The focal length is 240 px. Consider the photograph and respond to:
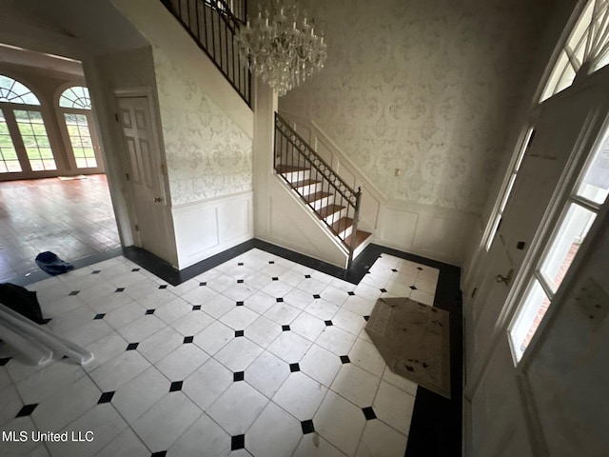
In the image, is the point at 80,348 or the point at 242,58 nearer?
the point at 80,348

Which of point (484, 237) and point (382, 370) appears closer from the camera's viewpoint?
point (382, 370)

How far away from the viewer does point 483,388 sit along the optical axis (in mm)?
1653

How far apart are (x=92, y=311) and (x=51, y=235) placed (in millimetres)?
2765

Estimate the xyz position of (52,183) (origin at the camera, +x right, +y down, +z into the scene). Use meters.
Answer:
(-8.18, -1.47, 7.86)

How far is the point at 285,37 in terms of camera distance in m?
2.21

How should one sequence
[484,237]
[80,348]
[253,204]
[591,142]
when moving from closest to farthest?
[591,142]
[80,348]
[484,237]
[253,204]

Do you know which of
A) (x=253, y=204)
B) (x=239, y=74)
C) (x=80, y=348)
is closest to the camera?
(x=80, y=348)

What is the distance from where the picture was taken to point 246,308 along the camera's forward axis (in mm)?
2789

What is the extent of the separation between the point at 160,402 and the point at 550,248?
2766mm

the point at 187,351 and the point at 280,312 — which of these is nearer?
the point at 187,351

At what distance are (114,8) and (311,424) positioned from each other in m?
3.83

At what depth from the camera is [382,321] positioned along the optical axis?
9.00ft

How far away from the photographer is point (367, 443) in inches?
64.4

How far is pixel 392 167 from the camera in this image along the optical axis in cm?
421

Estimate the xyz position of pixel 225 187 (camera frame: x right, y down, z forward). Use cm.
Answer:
(-124, -65, 377)

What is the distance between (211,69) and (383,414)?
4.05m

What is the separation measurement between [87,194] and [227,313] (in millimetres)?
6945

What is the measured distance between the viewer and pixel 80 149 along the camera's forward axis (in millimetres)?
9180

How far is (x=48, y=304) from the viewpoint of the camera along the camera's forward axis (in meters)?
2.63

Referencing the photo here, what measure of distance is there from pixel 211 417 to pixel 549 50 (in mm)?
4413

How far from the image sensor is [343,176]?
471 cm

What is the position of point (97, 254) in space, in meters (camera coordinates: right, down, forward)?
(-3.16, 0.40, 3.69)
